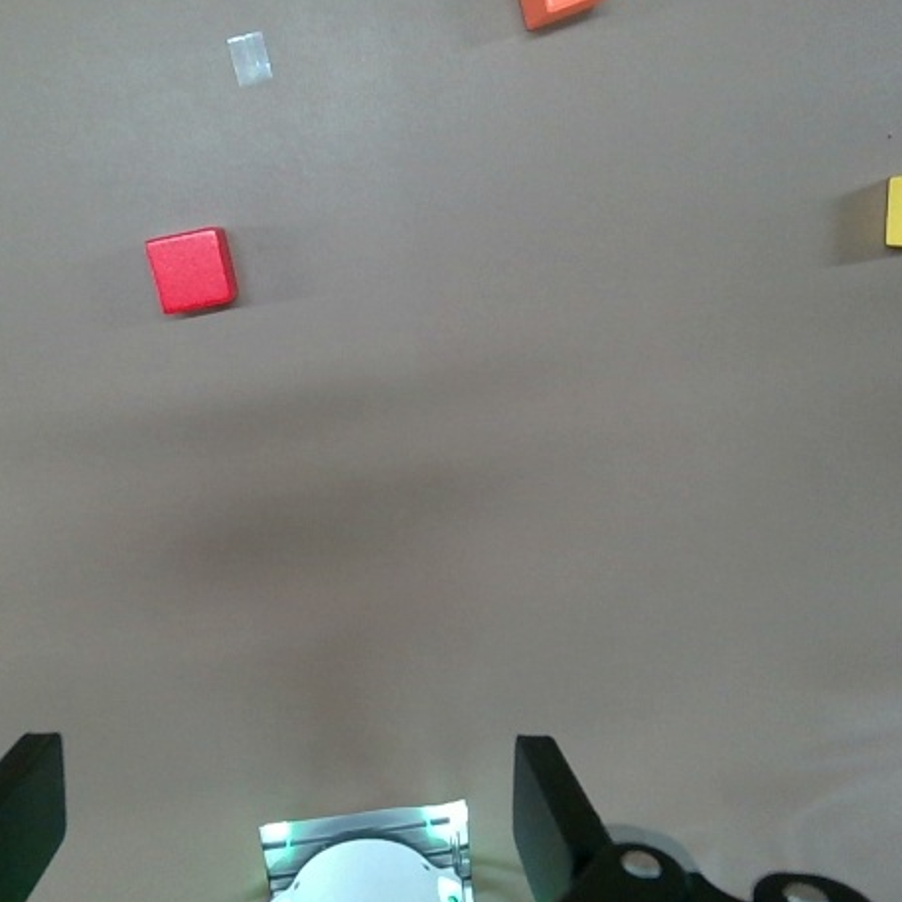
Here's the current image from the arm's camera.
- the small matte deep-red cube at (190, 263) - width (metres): 0.053
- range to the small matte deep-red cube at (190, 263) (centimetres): 50.9
